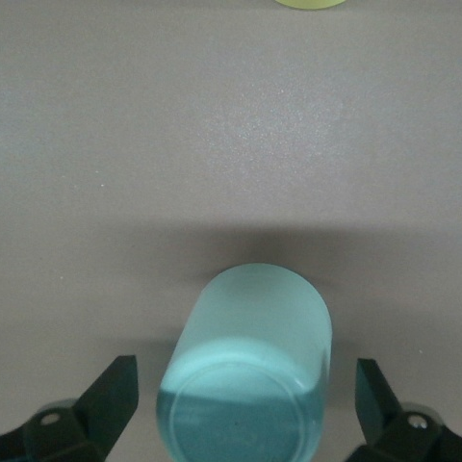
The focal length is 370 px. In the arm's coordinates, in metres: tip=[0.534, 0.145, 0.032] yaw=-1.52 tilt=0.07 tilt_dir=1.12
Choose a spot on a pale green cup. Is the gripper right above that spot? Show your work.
Pale green cup: at (248, 370)
Spot straight below the gripper: (250, 368)
Gap right in the image ~ 0.006 m
Gap up in the image ~ 0.021 m
Image right, in the arm's axes = (cos(yaw), sin(yaw)) = (cos(-1.52), sin(-1.52)) = (0.051, -0.999)
Image up, in the arm's axes = (-sin(yaw), cos(yaw)) = (0.999, 0.051)
Move = gap right * image right + gap up * image up = 0.006 * (0.051, -0.999) + 0.021 * (0.999, 0.051) = (0.021, -0.005) m
Goal = tip + move = (0.534, 0.145) + (0.021, -0.005) = (0.555, 0.140) m
Distance to move = sqrt(0.021**2 + (-0.005)**2) = 0.022 m
Lined up (within 0.02 m)? 0.022 >= 0.02, so no
